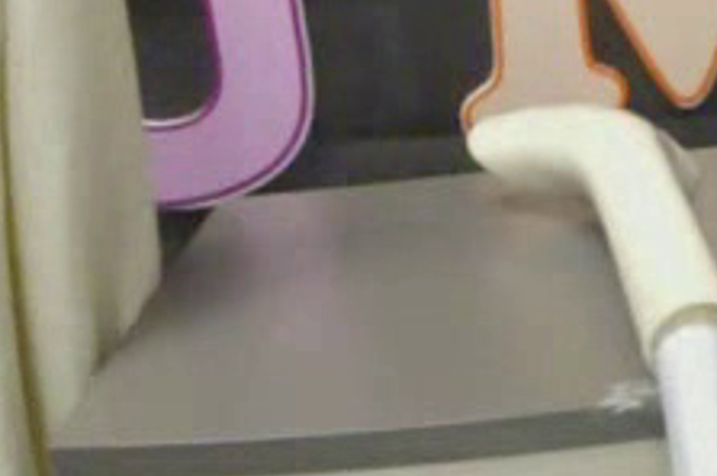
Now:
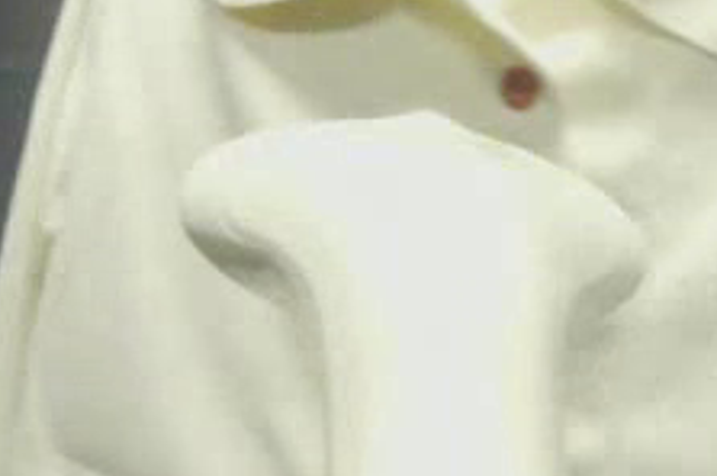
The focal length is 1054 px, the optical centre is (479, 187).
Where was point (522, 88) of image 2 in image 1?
out of view
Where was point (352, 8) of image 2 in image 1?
out of view
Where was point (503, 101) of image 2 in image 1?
out of view
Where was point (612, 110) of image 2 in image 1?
out of view
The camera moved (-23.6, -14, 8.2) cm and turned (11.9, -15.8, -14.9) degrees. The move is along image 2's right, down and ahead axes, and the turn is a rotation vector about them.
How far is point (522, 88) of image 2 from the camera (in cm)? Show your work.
In image 1: out of view, so can't triangulate
Depth ≈ 33.3 cm
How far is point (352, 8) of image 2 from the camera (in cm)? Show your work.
In image 1: out of view, so can't triangulate
Depth ≈ 34.9 cm
